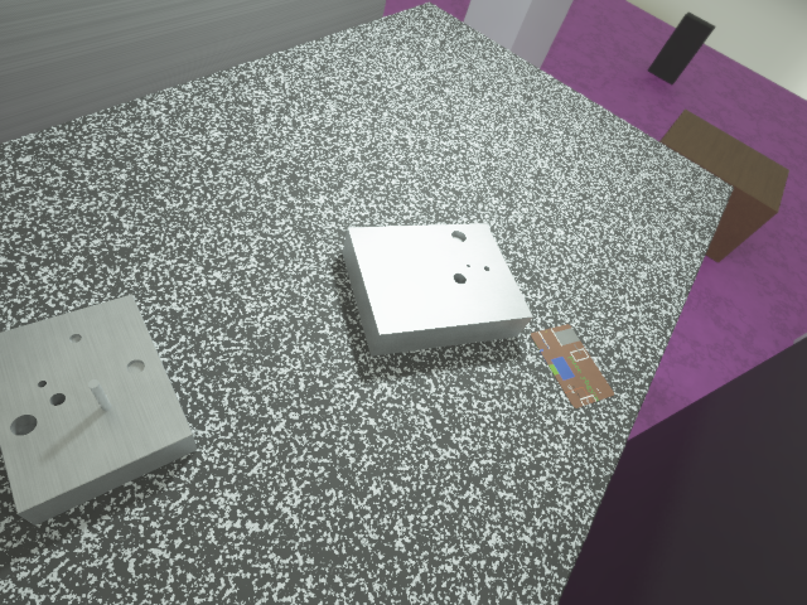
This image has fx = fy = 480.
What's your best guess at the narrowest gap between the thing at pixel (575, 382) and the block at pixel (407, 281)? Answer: about 16 mm
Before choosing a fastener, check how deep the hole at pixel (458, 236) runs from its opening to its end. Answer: about 8 mm
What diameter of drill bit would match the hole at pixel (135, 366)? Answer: about 12 mm
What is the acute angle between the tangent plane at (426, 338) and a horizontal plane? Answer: about 90°
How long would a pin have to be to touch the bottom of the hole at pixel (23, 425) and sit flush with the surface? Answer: about 15 mm
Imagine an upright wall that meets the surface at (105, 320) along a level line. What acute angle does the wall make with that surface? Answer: about 90°
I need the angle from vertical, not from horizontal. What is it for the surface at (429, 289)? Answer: about 90°
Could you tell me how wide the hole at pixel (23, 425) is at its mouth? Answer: about 14 mm
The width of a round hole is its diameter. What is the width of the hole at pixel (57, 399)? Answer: about 9 mm
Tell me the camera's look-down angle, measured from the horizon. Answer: about 51°
